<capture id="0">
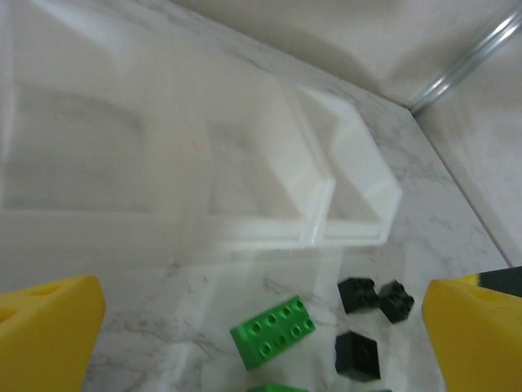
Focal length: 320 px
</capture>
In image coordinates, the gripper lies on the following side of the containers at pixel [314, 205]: left.
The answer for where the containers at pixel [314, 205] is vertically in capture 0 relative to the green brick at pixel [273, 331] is up.
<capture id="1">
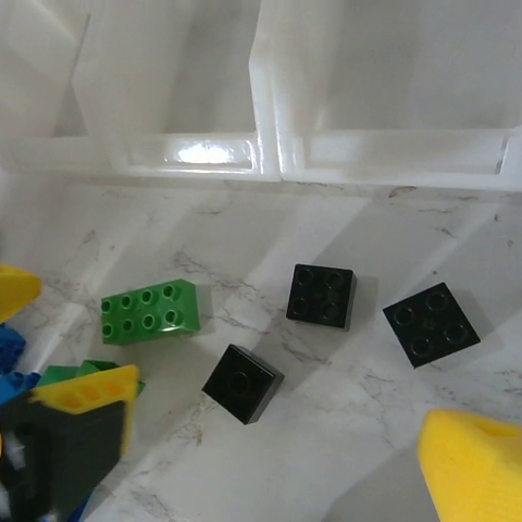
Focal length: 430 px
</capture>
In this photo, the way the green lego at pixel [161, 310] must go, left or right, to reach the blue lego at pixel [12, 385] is left.
